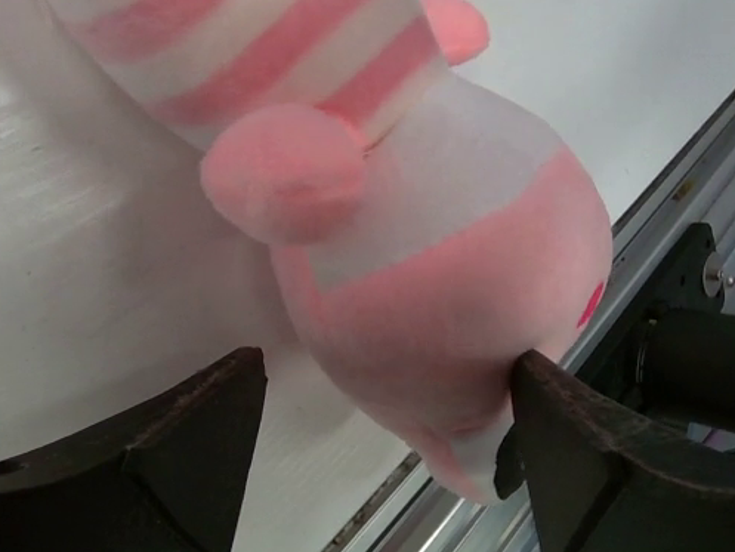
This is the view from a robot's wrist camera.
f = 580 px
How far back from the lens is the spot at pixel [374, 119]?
5.0 in
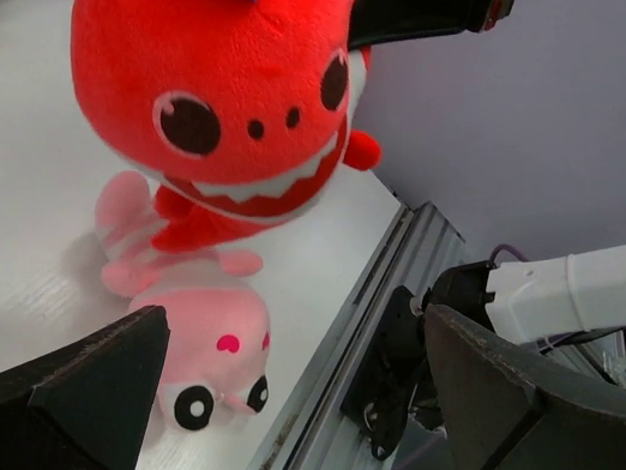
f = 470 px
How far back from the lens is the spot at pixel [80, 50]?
6.1 in
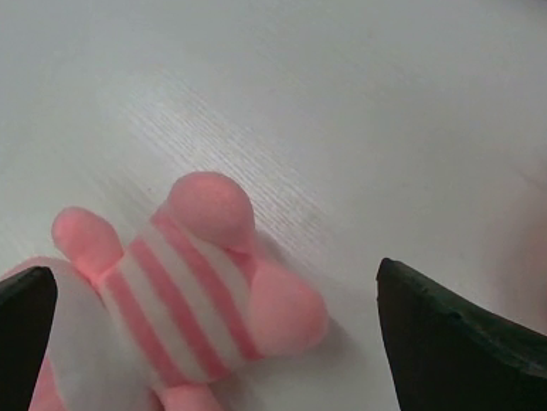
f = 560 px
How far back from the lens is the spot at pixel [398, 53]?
12.9 in
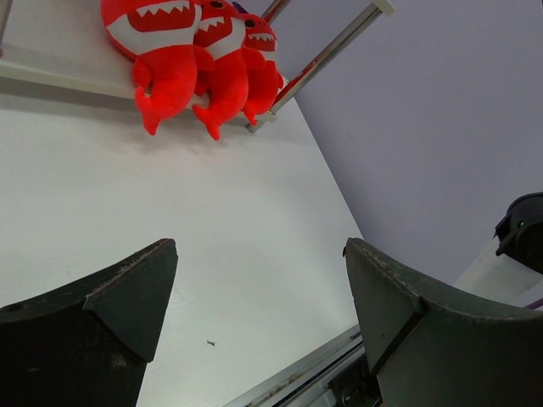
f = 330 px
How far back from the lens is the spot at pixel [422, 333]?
3.0 in
